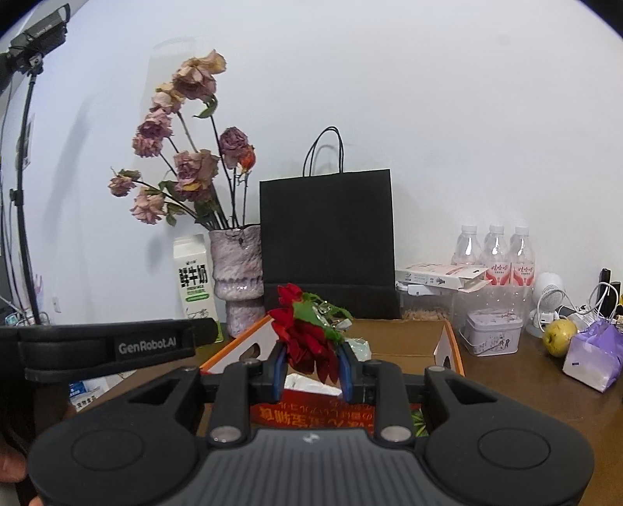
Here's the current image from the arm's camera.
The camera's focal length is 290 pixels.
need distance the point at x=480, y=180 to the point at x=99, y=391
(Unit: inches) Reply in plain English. The 3D distance between the point at x=480, y=180 and the point at x=99, y=391 comes to 68.1 in.
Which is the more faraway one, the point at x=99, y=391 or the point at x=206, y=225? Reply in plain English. Of the point at x=99, y=391 and the point at x=206, y=225, the more remote from the camera is the point at x=99, y=391.
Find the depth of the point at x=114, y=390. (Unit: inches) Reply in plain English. By my estimate, the point at x=114, y=390 is 15.9 in from the camera.
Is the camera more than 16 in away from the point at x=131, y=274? yes
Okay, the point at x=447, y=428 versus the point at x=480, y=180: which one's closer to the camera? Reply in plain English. Between the point at x=447, y=428 and the point at x=480, y=180, the one that comes first in depth is the point at x=447, y=428.
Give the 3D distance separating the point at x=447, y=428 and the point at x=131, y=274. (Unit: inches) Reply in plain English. distance from the point at x=447, y=428 to the point at x=131, y=274 is roughly 39.8 in
